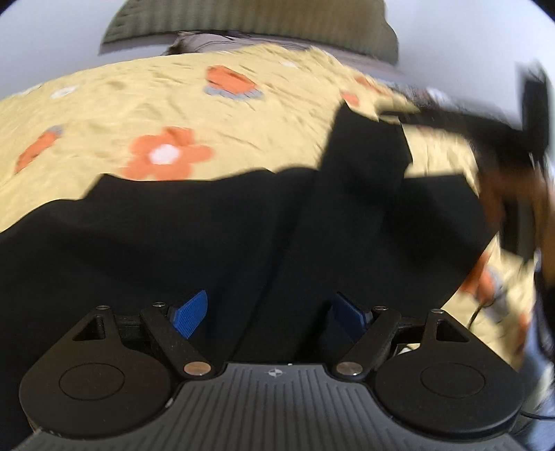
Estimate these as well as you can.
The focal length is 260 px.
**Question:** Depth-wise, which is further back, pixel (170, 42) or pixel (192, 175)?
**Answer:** pixel (170, 42)

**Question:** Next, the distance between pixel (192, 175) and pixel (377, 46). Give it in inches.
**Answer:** 80.4

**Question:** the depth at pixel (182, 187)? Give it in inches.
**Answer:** 7.8

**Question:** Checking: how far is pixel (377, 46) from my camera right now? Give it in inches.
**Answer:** 58.2

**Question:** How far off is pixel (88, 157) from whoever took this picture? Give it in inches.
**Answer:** 8.7

